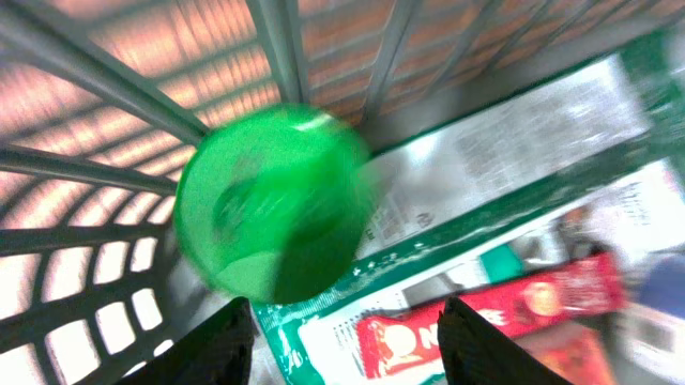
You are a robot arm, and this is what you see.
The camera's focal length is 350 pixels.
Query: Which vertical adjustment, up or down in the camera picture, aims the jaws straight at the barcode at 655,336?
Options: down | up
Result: down
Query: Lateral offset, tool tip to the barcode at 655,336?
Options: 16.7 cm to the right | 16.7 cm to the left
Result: 16.7 cm to the right
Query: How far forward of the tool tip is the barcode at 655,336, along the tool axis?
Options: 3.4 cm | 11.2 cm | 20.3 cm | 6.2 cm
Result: 6.2 cm
